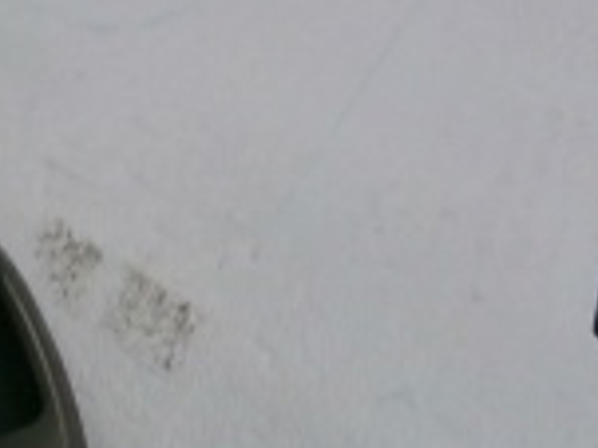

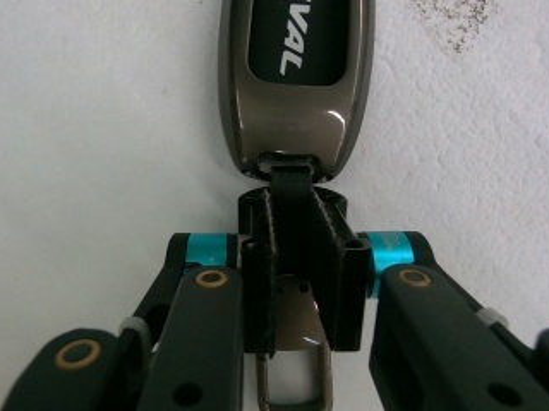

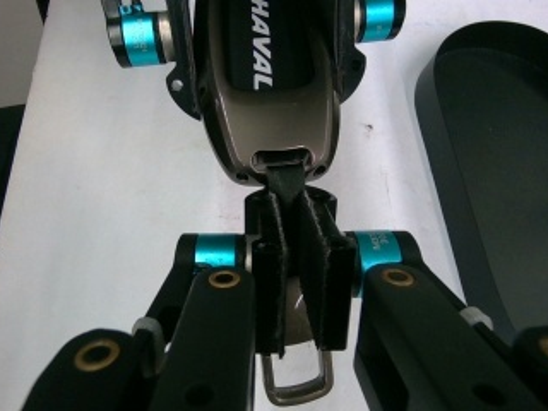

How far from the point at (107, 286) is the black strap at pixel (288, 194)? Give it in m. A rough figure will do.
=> It's about 0.17m.
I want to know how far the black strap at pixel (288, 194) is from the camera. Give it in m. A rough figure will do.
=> Roughly 0.10m.
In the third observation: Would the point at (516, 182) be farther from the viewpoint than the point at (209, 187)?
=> yep
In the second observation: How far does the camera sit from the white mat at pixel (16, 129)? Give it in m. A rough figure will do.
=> Estimated at 0.11m.
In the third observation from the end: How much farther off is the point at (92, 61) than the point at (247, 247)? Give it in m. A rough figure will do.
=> I'd say 0.04m.
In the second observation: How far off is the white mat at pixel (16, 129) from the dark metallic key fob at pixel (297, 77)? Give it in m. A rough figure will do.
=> approx 0.09m
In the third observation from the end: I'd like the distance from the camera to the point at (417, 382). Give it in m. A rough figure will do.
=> Close to 0.23m.
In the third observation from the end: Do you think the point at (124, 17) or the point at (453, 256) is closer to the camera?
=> The point at (453, 256) sits closer.
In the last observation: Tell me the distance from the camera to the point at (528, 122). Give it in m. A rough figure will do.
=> The depth is 0.33m.
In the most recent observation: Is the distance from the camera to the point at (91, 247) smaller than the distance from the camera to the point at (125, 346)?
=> nope
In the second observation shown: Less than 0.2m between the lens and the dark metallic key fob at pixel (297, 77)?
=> yep
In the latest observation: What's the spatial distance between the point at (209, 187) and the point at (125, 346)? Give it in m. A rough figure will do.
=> 0.20m or so.
